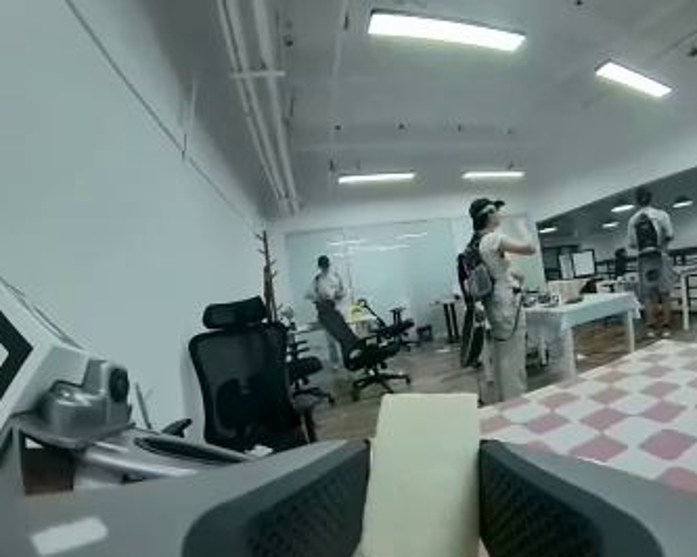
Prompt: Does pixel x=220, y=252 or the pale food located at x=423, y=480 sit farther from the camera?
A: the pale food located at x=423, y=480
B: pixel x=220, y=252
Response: B: pixel x=220, y=252

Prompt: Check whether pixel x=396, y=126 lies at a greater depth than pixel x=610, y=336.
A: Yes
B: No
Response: A: Yes

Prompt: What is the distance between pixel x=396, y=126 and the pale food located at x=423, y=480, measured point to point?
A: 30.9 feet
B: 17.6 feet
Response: B: 17.6 feet

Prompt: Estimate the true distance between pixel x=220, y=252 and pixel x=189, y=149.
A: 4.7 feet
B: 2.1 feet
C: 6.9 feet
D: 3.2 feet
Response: D: 3.2 feet

